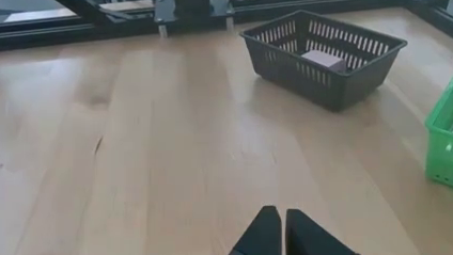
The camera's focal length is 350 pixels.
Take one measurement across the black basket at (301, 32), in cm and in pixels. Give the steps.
Physical span ≈ 16.4 cm
Edges: (244, 37), (384, 79)
Span in pixels = √((384 − 244)² + (79 − 37)²) = 146 px
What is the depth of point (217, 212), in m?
0.275
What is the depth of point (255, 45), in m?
0.393
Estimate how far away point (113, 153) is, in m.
0.334
